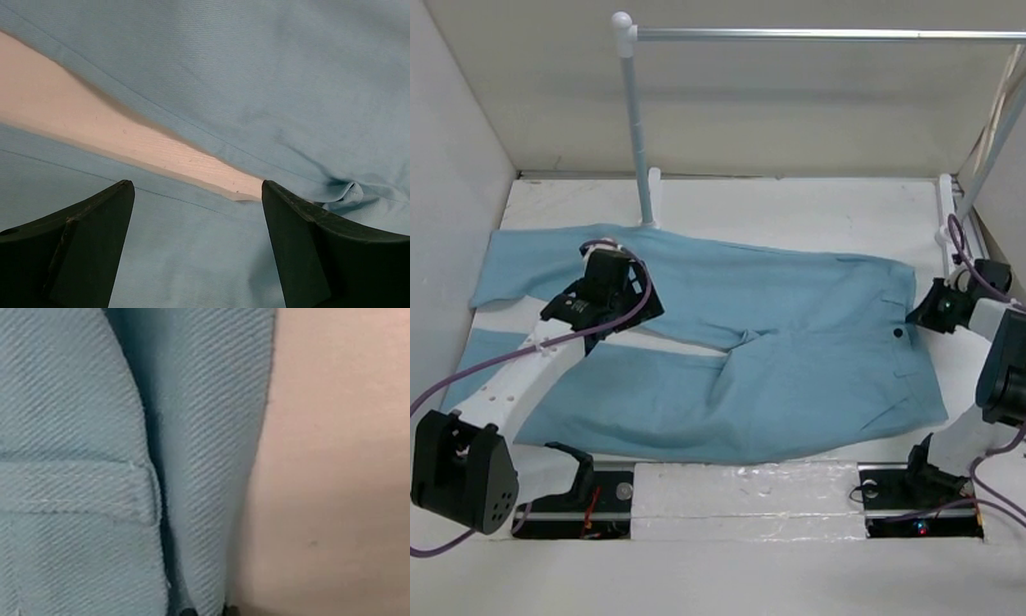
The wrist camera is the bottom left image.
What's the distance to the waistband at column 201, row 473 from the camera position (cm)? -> 13.5
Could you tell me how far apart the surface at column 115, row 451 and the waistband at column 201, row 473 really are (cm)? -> 2.1
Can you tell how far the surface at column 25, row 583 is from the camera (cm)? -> 15.7
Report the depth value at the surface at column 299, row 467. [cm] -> 13.3
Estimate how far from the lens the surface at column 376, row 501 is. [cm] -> 12.6
